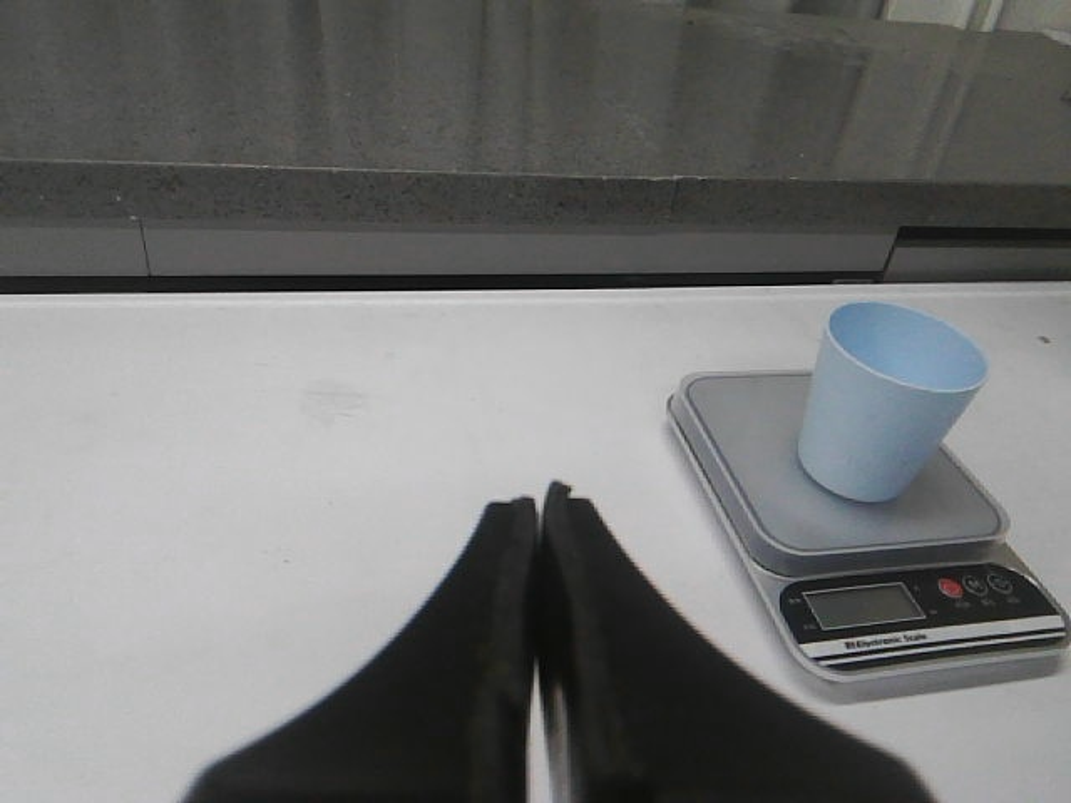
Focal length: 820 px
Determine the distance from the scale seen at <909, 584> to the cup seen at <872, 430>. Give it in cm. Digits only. 8.0
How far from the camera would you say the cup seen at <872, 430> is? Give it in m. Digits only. 0.394
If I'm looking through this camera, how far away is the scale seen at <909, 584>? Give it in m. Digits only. 0.405
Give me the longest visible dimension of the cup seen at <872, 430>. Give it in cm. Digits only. 10.2
